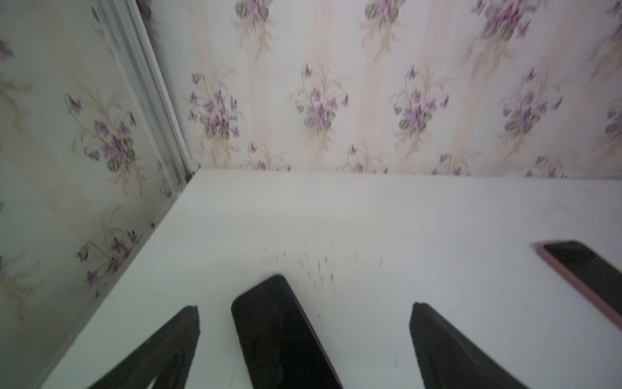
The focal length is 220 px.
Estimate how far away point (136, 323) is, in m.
0.27
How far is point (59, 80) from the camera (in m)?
0.27
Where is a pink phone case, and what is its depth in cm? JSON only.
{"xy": [562, 272], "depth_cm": 30.3}
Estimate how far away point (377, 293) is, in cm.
28.9
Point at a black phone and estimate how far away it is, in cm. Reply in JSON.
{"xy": [286, 358], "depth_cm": 22.7}
